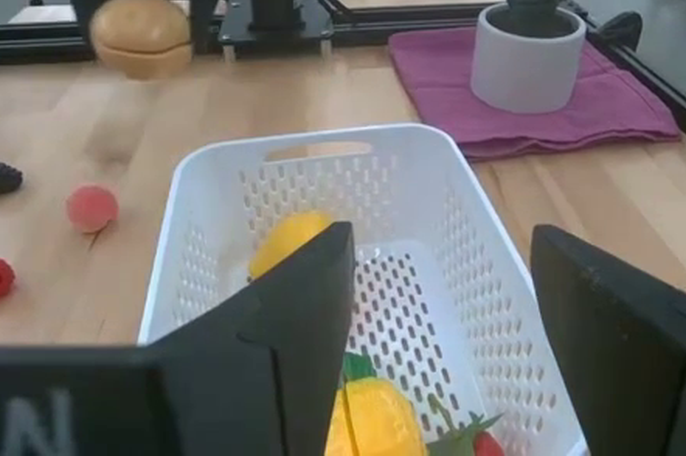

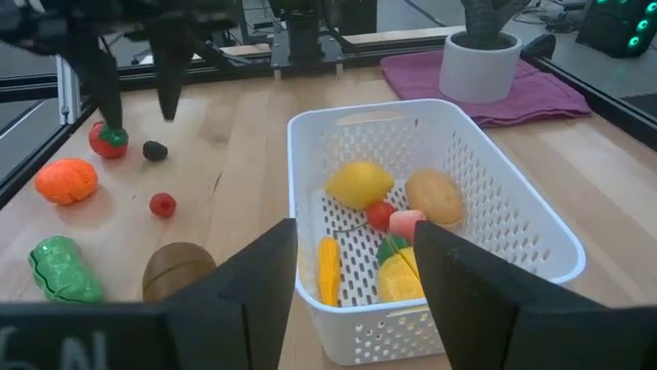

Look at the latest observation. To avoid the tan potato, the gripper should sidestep left.
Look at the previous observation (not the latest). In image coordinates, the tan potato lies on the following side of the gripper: left.
